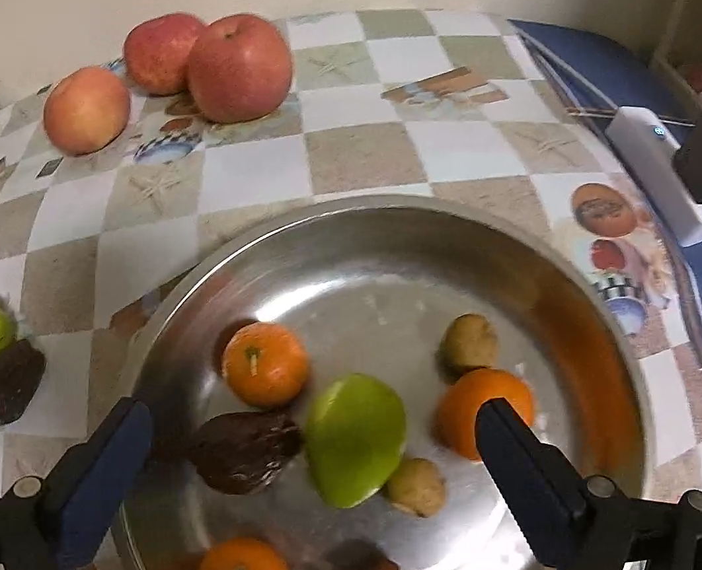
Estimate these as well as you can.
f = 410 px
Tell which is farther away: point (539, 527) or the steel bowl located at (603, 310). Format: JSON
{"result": "steel bowl located at (603, 310)"}
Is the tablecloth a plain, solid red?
No, the tablecloth has a checkered pattern in white, beige and green tones.
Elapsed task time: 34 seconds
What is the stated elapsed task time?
34 seconds
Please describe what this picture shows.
The picture shows a gripper above a round metal dish holding orange, green, brown and dark items, set on a patterned tablecloth with several reddish fruits behind it.
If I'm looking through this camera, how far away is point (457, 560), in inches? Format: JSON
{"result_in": 5.5}
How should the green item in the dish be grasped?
It should be grasped gently on opposite sides, with only light pressure to avoid bruising it.
